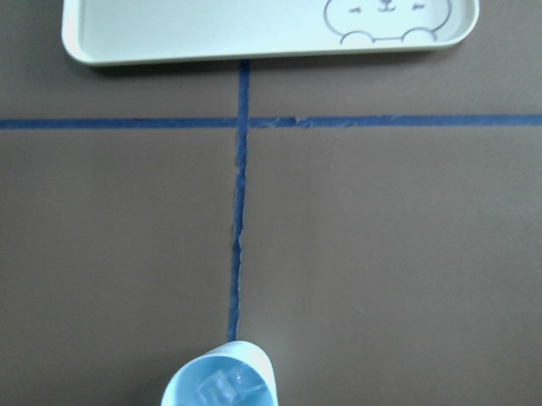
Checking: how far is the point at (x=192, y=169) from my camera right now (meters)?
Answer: That's 0.359 m.
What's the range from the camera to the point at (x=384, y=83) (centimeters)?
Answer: The camera is 35.2 cm from the point at (x=384, y=83).
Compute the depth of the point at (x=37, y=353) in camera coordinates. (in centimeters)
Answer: It's about 35.2 cm away.
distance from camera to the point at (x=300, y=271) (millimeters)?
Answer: About 340 mm from the camera.
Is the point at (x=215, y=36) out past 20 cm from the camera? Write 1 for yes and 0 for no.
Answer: 1
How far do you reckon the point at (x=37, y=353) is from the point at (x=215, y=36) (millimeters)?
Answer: It comes to 334 mm.
